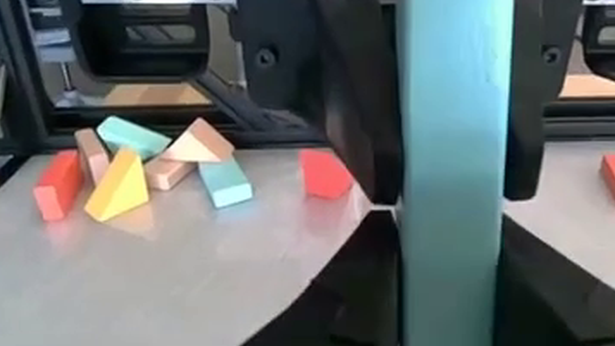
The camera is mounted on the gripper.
> What's the depth of the surface at column 305, row 73 in this frame? Report lengths in metres. Round it.
About 0.14 m
> What's the depth of the surface at column 314, row 334 in this frame? Report lengths in metres. Round it.
About 0.06 m
> What's the depth of the surface at column 80, row 19 in this frame? Report lengths in metres. Round it.
About 0.15 m
> What's the depth of the surface at column 235, row 166 in this frame? Report lengths in metres. Round it.
About 0.49 m
> What's the depth of the surface at column 236, row 326 in this frame? Report lengths in metres. Round it.
About 0.35 m
